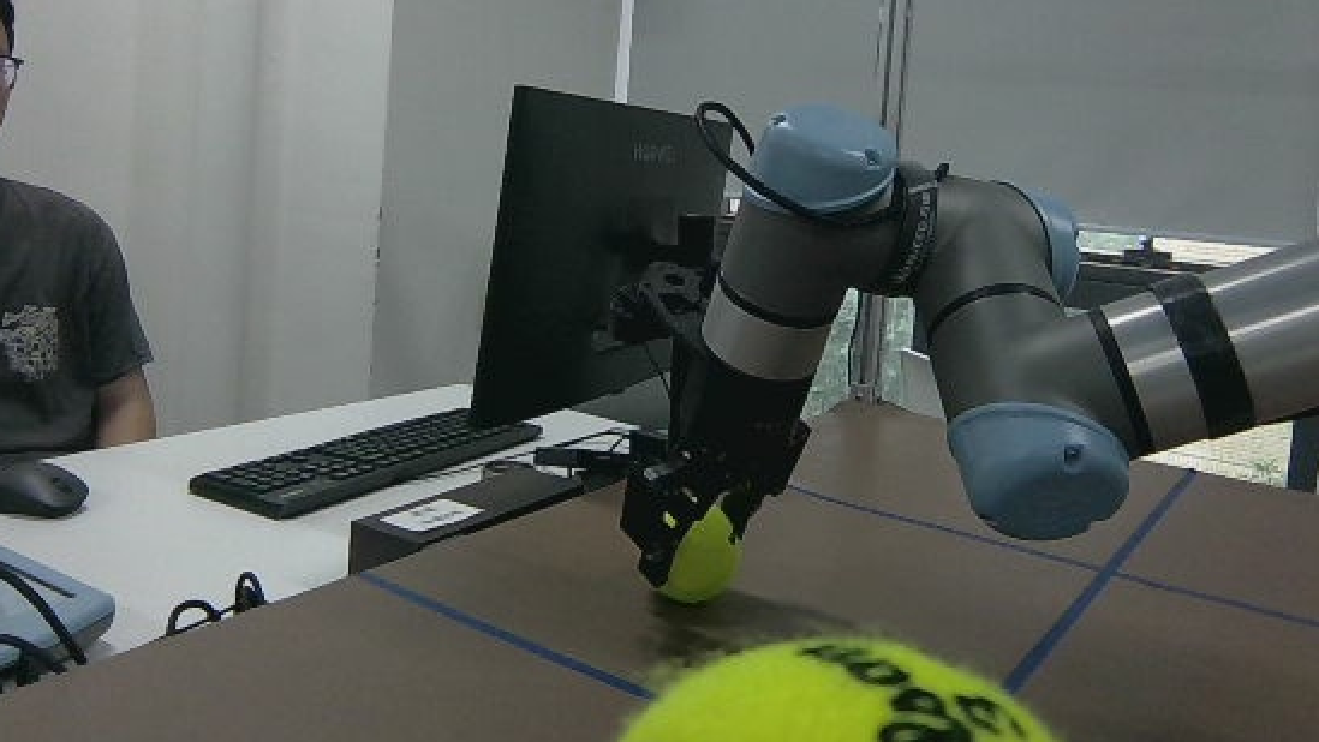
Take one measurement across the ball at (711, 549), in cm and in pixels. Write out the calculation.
Physical size ≈ 6.0 cm
Edge pixels: (687, 601), (727, 516)
Size in the image = √((727 − 687)² + (601 − 516)²) = 94 px
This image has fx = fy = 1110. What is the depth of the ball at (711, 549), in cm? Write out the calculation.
Depth = focal length × physical size / size in the image = 1110 × 6.0 / 94 = 70.9 cm
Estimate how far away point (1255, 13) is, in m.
2.308
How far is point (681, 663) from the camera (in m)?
0.653
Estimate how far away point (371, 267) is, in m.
2.355
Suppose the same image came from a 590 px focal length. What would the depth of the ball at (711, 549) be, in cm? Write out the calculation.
Depth = focal length × physical size / size in the image = 590 × 6.0 / 94 = 37.7 cm
